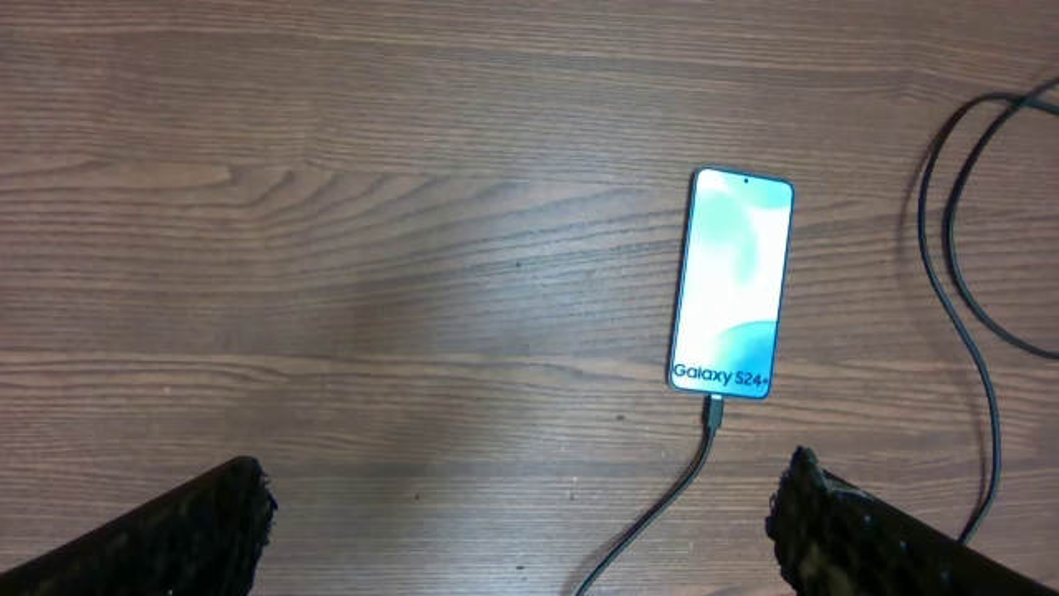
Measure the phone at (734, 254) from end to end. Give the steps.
Actual size ≈ 15.7 cm
Opposite edges: (718, 393), (744, 174)
Size in the image = √((744 − 718)² + (393 − 174)²) = 221 px
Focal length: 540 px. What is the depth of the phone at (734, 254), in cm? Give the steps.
Distance = focal length × actual size ÷ size in the image = 540 × 15.7 ÷ 221 = 38.4 cm
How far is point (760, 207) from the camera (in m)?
0.38
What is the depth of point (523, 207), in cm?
37.5
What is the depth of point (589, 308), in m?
0.38
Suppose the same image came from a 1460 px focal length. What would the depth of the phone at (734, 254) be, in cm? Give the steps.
Distance = focal length × actual size ÷ size in the image = 1460 × 15.7 ÷ 221 = 103.7 cm
